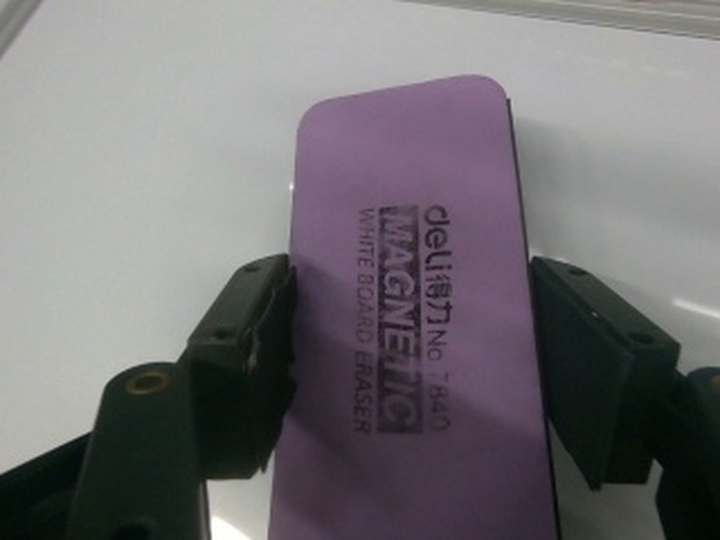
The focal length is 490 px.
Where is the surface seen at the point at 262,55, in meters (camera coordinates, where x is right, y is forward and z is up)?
(-0.034, 0.171, 0.076)

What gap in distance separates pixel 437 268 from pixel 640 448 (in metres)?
0.040

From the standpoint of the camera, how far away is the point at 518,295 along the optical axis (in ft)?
0.270

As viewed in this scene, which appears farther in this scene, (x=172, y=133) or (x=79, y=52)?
(x=79, y=52)

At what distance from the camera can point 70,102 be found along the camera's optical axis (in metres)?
0.190

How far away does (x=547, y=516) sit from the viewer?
7.2 centimetres

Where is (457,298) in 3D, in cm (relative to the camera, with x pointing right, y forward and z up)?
(1.7, 8.4, -0.5)

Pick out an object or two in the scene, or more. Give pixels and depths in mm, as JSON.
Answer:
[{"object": "eraser", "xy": [412, 280], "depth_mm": 87}, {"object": "board", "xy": [109, 169], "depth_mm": 172}]

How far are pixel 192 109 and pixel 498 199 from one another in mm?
126

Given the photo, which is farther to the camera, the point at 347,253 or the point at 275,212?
the point at 275,212

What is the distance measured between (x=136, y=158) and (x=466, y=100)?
0.407 feet

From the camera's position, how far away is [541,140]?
0.133 meters

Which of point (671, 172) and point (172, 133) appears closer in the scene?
point (671, 172)

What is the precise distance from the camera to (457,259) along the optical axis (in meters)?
0.086

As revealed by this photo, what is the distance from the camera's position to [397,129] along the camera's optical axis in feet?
0.322

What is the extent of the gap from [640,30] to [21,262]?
8.22 inches

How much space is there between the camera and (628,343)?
6.4 centimetres

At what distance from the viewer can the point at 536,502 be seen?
0.072 metres
